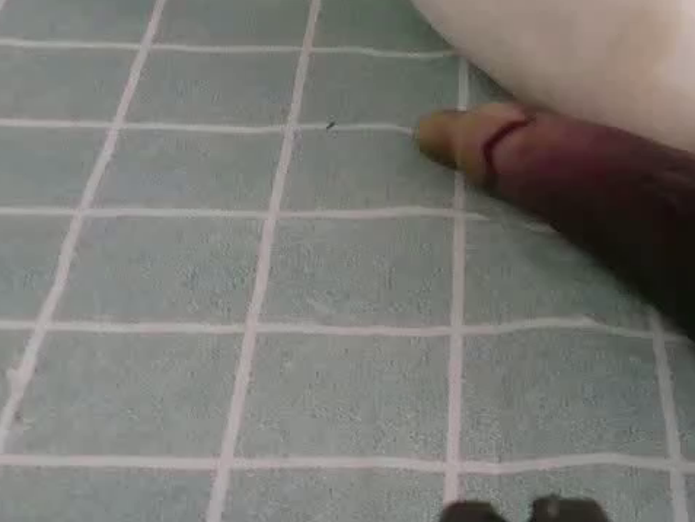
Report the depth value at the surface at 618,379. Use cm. Around 28.2 centimeters
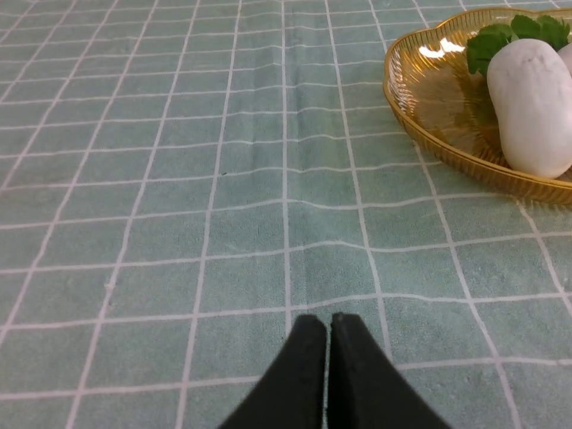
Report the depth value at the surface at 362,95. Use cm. Around 43.1 centimeters
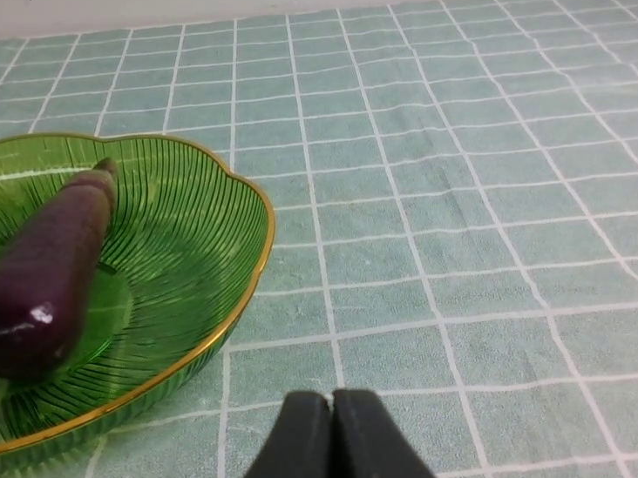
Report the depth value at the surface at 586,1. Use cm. Around 71.1 centimeters
